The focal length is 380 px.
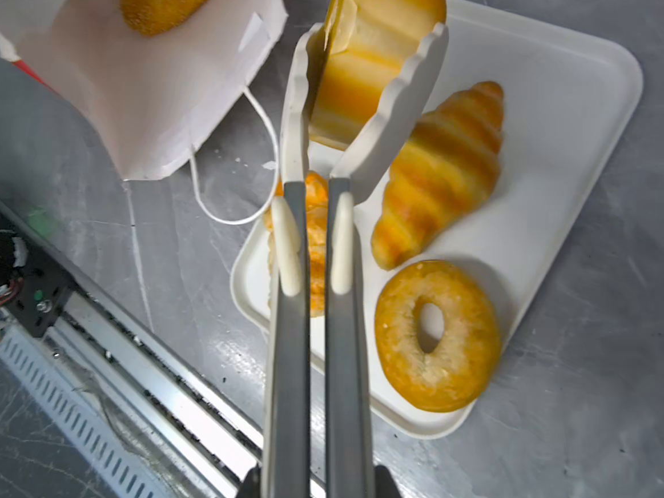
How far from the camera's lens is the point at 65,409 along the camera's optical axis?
372 millimetres

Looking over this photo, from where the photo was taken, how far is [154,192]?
1.319 ft

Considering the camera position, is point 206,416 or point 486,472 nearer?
point 486,472

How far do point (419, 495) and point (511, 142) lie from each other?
259 mm

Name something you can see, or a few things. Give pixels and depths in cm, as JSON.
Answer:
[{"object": "fluted bun", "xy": [376, 24], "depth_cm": 15.3}, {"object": "tray", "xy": [571, 84], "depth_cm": 30.5}, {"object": "croissant", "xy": [441, 173], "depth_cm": 27.2}]

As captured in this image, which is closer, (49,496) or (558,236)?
(558,236)

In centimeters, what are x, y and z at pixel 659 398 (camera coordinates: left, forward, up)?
(-21.1, 25.4, -9.2)

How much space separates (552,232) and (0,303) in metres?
0.561

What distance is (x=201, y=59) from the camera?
0.352m

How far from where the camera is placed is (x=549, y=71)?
31.2cm

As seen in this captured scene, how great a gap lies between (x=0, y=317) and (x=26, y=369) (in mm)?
72

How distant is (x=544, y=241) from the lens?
0.941ft

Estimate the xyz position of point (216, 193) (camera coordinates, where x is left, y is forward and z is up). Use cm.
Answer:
(11.5, 38.0, 5.1)

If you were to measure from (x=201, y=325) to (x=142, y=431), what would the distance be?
109 mm

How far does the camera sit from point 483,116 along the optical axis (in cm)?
28.3

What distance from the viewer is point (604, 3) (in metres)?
0.315

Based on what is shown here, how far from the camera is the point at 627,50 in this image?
0.954 feet

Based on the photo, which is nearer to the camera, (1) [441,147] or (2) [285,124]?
(2) [285,124]
